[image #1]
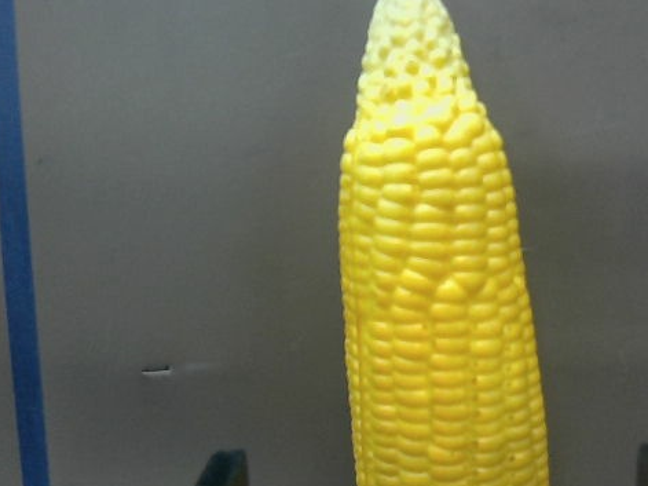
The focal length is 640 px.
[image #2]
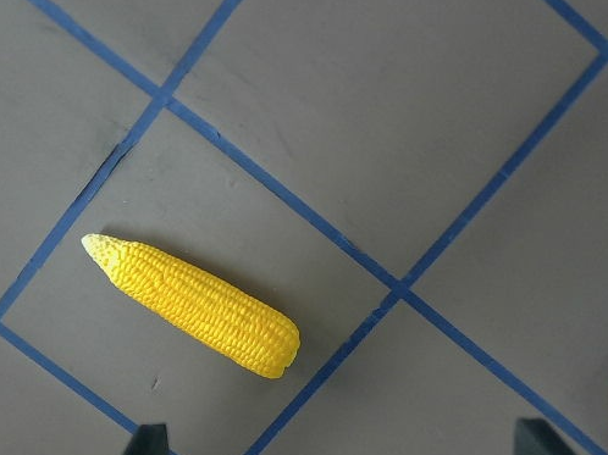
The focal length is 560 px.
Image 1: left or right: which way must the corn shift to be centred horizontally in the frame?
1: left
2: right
1
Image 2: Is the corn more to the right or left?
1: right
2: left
2
